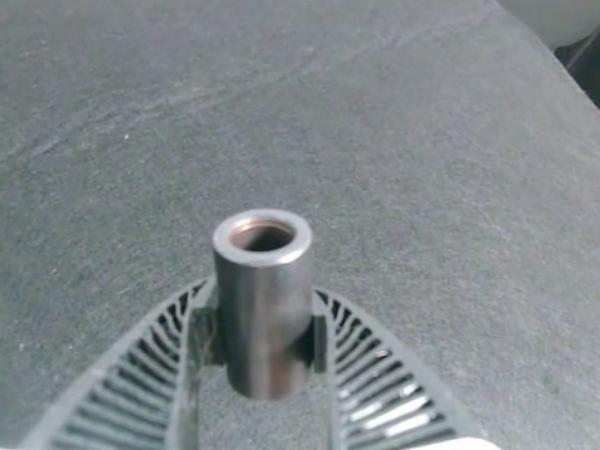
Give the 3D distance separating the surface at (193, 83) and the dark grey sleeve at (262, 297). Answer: 209 millimeters
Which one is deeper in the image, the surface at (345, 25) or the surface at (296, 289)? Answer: the surface at (345, 25)
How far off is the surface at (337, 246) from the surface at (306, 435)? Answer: 89 millimeters
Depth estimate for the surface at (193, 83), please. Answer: 299 millimeters
